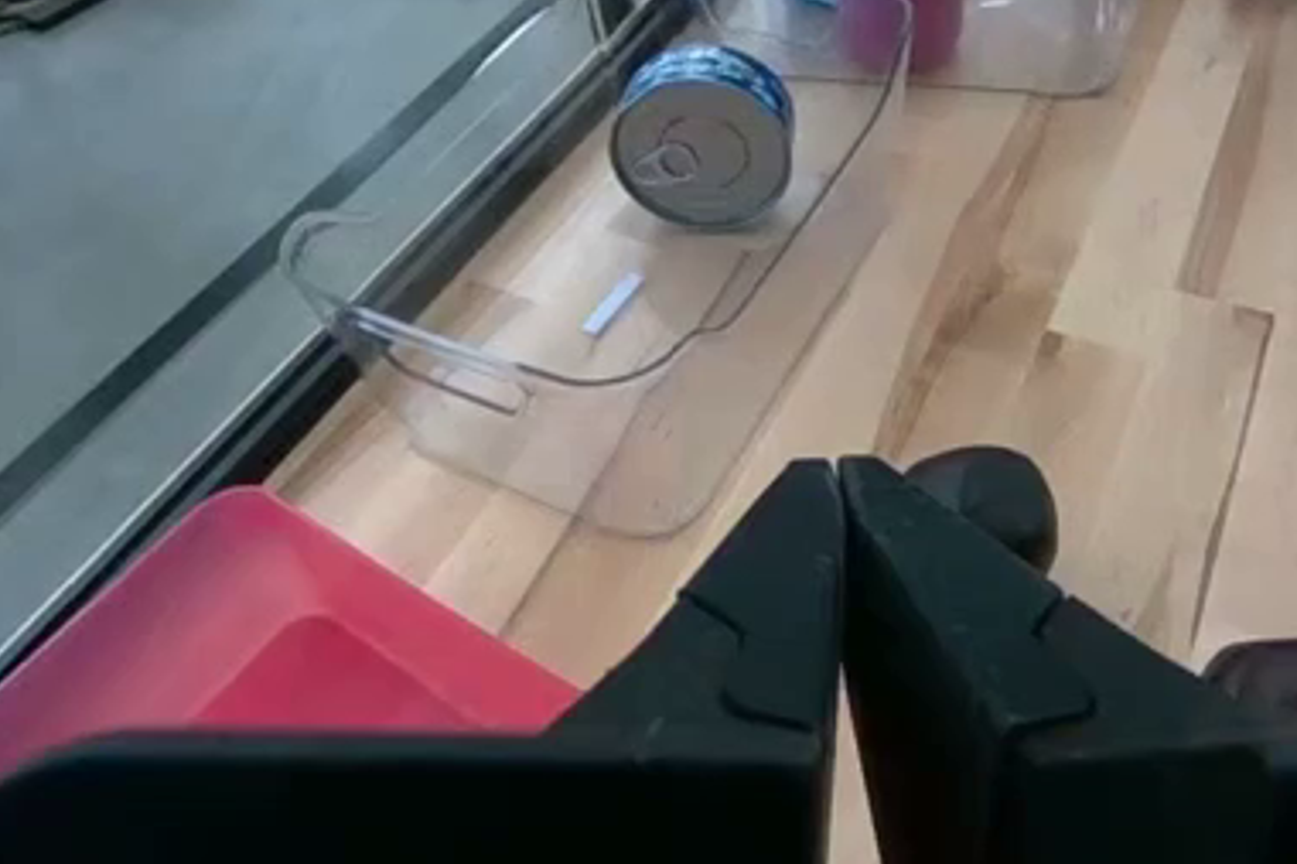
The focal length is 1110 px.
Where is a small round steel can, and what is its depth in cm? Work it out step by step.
Position in the image: (708, 110)
Edge pixels: (703, 46), (703, 227)
Span in the image = 227 − 46 = 181 px
True span ≈ 8.7 cm
Distance = focal length × true span ÷ span in the image = 1110 × 8.7 ÷ 181 = 53.4 cm
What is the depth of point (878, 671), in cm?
8.6
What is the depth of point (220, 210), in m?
2.009
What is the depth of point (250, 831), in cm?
3.6
